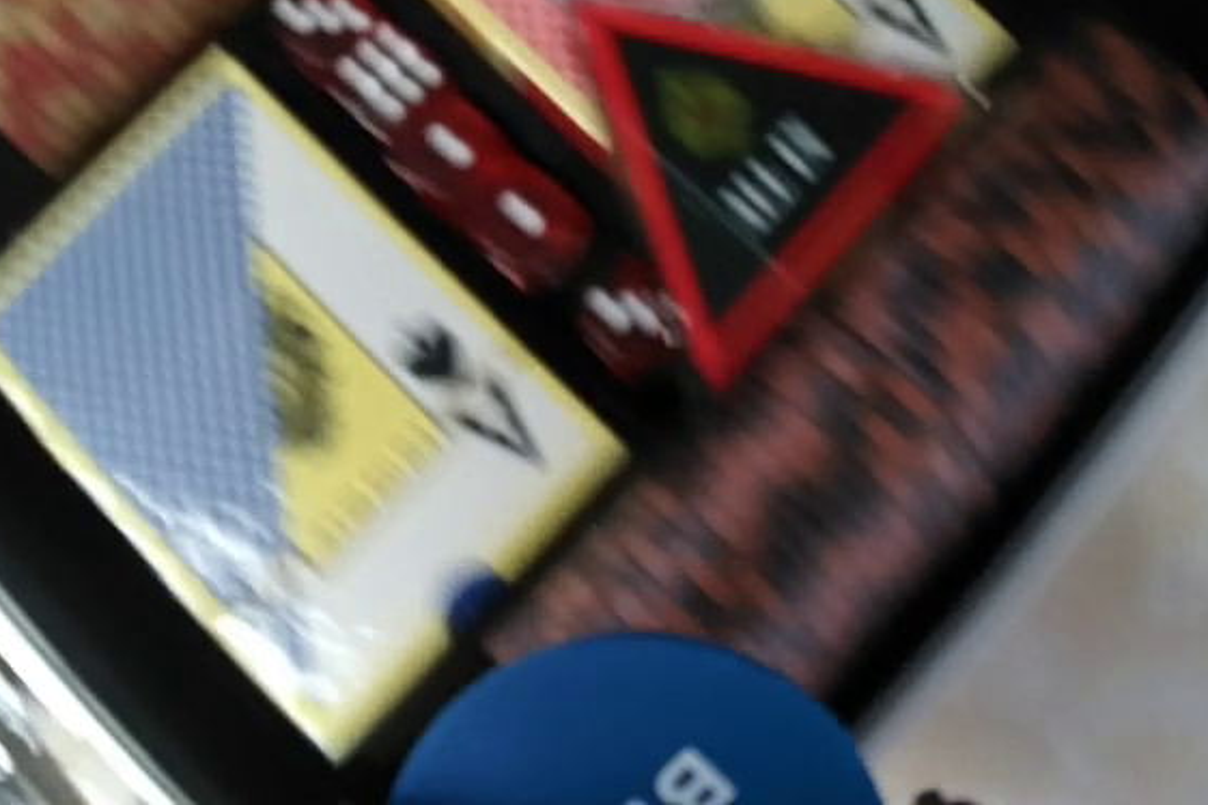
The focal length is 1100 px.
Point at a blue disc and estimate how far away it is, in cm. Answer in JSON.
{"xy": [619, 719], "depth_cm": 9.5}
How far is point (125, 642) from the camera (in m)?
0.153
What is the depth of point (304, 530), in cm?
15.9
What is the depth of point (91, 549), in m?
0.157
